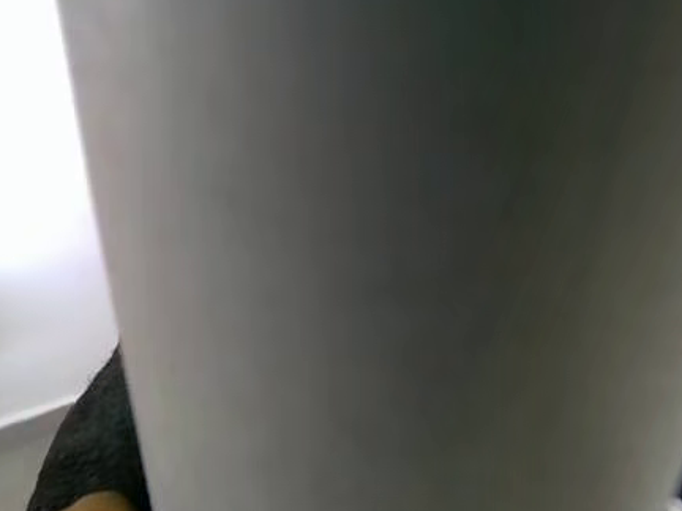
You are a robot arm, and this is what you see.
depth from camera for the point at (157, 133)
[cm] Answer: Depth: 4.8 centimetres.
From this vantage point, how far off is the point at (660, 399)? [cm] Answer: It's about 5.9 centimetres away.
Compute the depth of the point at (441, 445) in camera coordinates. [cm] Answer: Its depth is about 5.5 centimetres.
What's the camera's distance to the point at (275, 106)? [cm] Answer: It's 4.5 centimetres away.
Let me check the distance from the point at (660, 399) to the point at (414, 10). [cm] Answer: 4.1 centimetres
